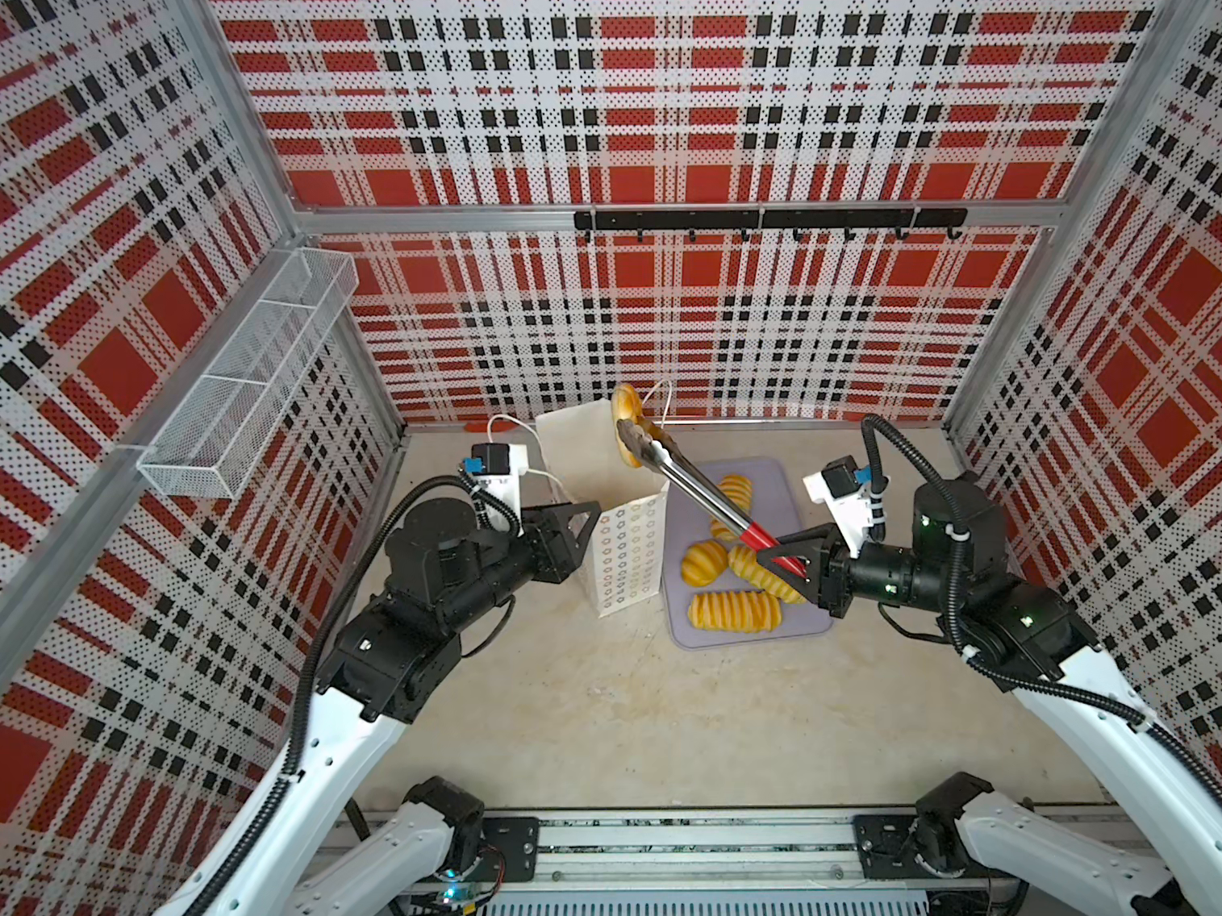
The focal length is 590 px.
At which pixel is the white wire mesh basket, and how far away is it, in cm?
(211, 443), 69.6 cm
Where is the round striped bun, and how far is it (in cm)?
(703, 560), 97.5 cm
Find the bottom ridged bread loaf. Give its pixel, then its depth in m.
(714, 611), 0.919 m
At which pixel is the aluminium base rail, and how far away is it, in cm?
(591, 872), 74.1 cm
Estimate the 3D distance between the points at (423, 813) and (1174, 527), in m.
0.966
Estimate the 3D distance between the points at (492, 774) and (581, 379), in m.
0.737
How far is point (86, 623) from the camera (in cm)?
59.4
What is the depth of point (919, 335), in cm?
111.8
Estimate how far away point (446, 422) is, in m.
1.269
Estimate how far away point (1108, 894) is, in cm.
48.2
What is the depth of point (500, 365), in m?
1.170
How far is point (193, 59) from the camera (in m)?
0.739
